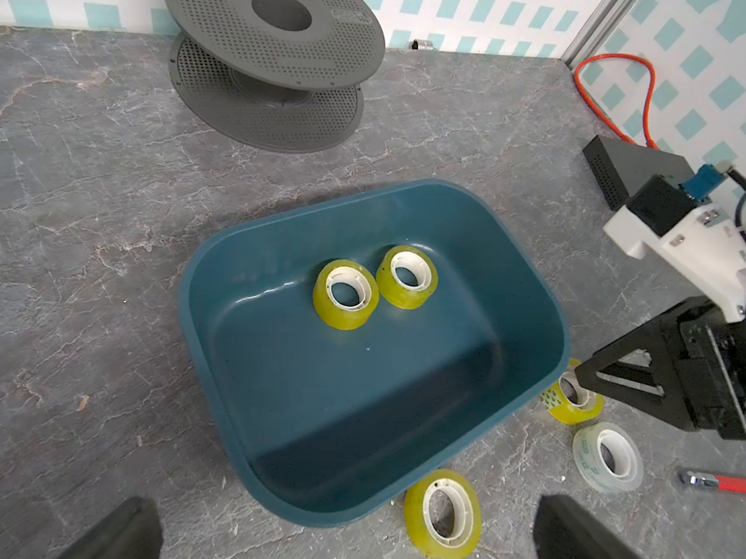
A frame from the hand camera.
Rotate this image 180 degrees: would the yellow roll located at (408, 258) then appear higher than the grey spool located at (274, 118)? yes
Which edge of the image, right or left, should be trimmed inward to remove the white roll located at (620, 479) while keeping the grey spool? right
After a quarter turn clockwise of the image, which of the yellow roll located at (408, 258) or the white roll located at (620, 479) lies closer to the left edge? the white roll
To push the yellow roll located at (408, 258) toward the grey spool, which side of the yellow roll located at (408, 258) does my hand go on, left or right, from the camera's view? right
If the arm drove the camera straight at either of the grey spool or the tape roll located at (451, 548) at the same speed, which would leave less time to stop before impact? the tape roll
